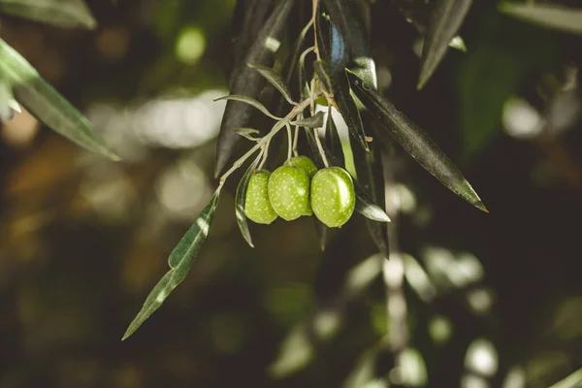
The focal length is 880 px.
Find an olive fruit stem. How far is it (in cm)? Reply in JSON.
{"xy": [264, 141], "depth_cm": 31.2}
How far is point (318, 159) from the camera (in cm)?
32.2
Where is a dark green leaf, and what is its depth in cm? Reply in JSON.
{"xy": [371, 184], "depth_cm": 33.9}
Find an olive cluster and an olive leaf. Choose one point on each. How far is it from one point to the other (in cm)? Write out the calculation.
Olive cluster: pixel (301, 193), depth ≈ 30.5 cm
Olive leaf: pixel (176, 266), depth ≈ 30.5 cm
Offset across the image ≈ 5.0 cm
Depth offset = 30.5 - 30.5 = 0.0 cm
Total distance = sqrt(offset across the image^2 + depth offset^2) = sqrt(5.0^2 + 0.0^2) = 5.0 cm
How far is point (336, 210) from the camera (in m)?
0.299
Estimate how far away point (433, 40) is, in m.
0.325
